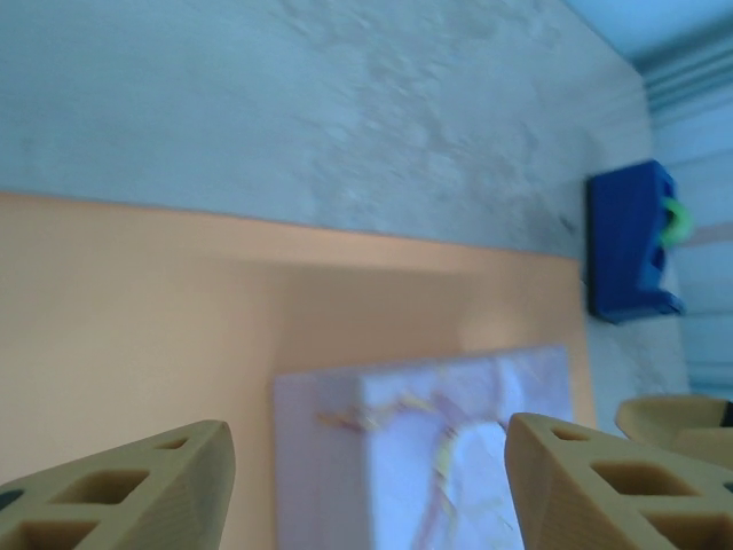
The distance from the gripper fingertips to the box at (391, 449) is what?
0.071 m
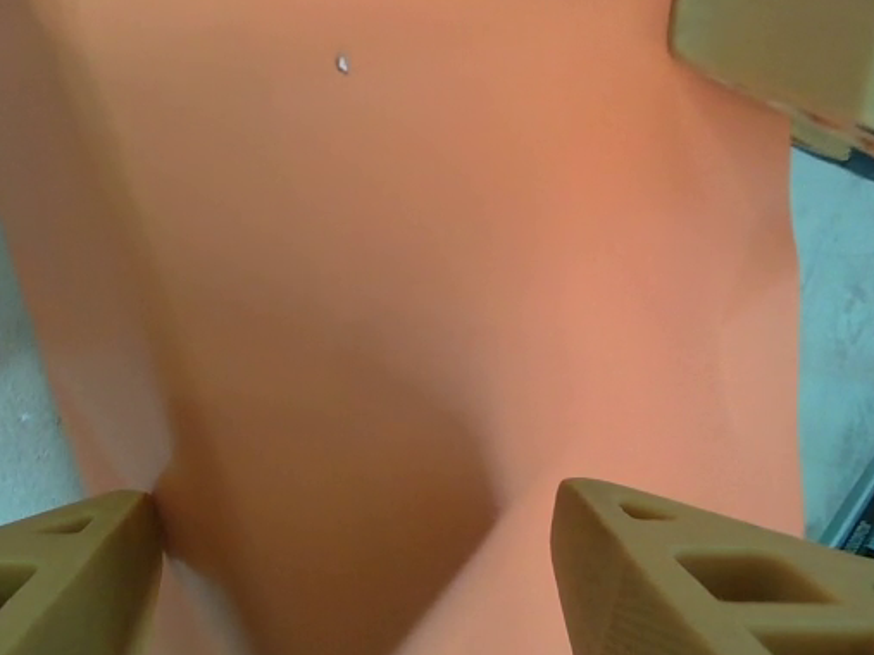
The distance from the gripper fingertips to the orange paper at (399, 292) is what?
0.032 m
